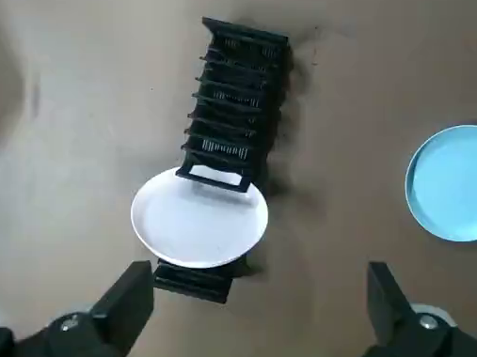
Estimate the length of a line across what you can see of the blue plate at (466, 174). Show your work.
True size: about 18.4 cm
Edge pixels: (465, 125), (465, 240)
Size in pixels = 240 - 125 = 115 px
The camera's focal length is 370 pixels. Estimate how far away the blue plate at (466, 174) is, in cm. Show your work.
Depth = focal length * true size / size in pixels = 370 * 18.4 / 115 = 59.2 cm
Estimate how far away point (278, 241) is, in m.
0.599
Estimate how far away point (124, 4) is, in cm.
56.4
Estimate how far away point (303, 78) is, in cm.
56.7
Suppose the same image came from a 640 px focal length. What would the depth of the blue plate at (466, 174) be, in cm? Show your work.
Depth = focal length * true size / size in pixels = 640 * 18.4 / 115 = 102.4 cm
